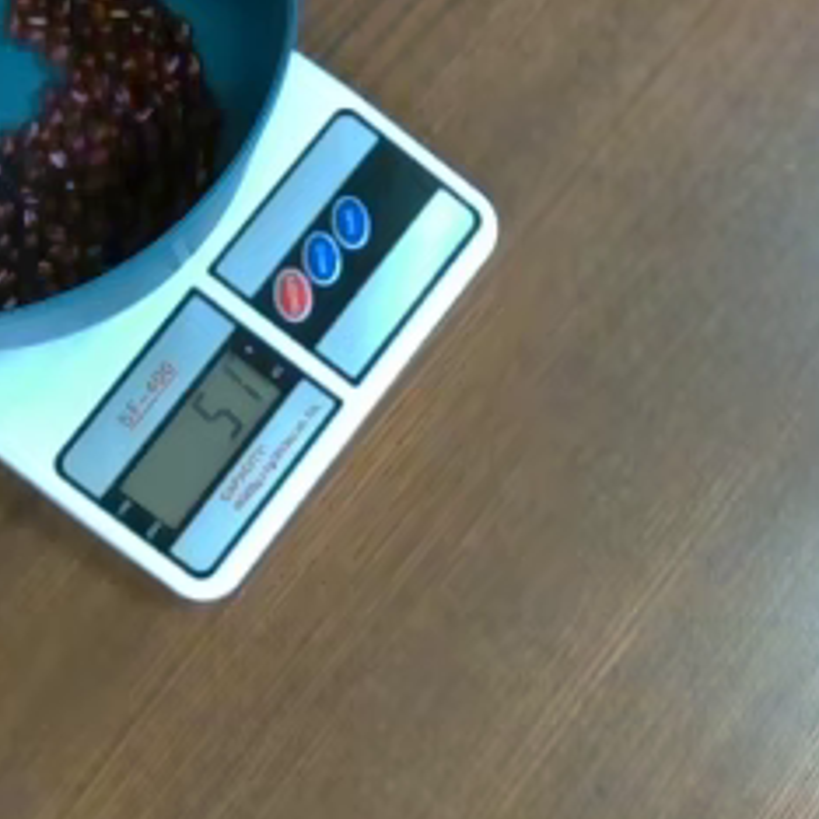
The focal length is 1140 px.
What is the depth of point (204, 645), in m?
0.339
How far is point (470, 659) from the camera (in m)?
0.343
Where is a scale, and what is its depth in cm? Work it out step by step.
Position in the image: (180, 414)
Edges: (21, 478), (328, 79)
Span in pixels = √((328 - 21)² + (478 - 79)²) = 503 px
Actual span ≈ 15.2 cm
Depth = focal length · actual span / span in pixels = 1140 · 15.2 / 503 = 34.4 cm
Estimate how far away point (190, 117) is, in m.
0.320
